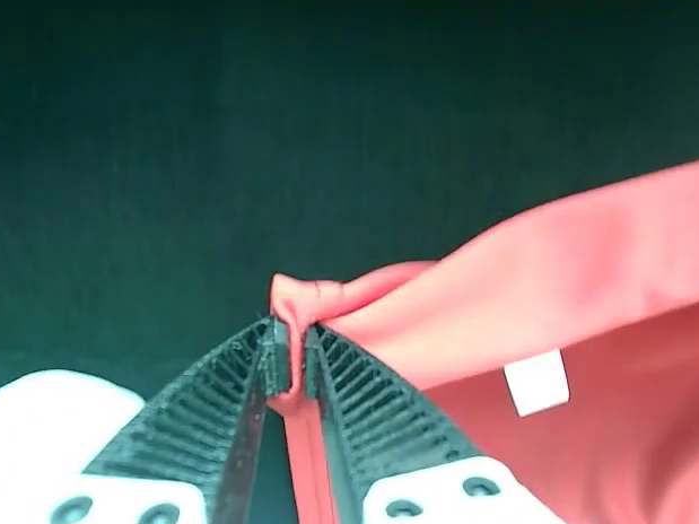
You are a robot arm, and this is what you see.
**Range to the point at (150, 434)?
A. 8.8cm
B. 35.0cm
C. 17.5cm**
A

**Camera distance of the point at (608, 36)?
A. 31.0cm
B. 19.1cm**
A

**What is the depth value of the point at (343, 355)?
A. 11.8cm
B. 18.7cm**
A

**Is the point at (123, 496) further back in the scene than the point at (592, 173)?
A. No
B. Yes**
A

